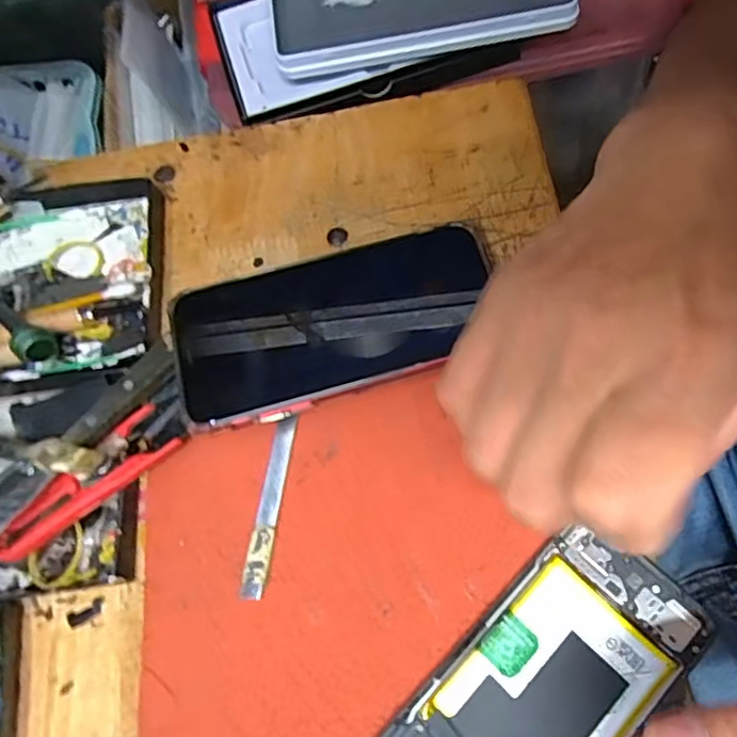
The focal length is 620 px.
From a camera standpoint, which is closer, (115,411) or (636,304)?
(636,304)

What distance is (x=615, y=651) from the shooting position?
225 millimetres

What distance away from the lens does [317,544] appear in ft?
0.913

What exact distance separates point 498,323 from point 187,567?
0.184 metres

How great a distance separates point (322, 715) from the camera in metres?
0.252

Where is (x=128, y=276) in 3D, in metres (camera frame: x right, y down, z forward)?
(-0.116, -0.045, 0.350)

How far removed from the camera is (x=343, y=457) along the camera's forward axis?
0.945ft

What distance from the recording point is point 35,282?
360 mm

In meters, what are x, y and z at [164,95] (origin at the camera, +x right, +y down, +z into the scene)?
(-0.129, -0.183, 0.465)

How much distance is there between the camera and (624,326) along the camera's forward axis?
0.492 ft

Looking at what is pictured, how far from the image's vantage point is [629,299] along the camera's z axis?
0.154 m

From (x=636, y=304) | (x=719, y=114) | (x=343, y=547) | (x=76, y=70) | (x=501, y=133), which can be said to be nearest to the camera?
(x=636, y=304)

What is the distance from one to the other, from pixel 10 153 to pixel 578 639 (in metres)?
0.536

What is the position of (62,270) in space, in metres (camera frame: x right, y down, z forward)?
(-0.151, -0.049, 0.363)

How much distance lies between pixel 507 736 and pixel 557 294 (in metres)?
0.171

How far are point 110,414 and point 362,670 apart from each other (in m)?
0.154

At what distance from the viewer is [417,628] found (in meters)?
0.256

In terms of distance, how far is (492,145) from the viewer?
0.339 m

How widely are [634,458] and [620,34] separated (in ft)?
1.169

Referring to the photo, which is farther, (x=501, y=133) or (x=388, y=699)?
(x=501, y=133)

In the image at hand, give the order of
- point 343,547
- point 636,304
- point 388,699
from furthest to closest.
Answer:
point 343,547 > point 388,699 > point 636,304

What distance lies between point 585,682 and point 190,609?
16.7 cm

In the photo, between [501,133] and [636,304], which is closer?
[636,304]
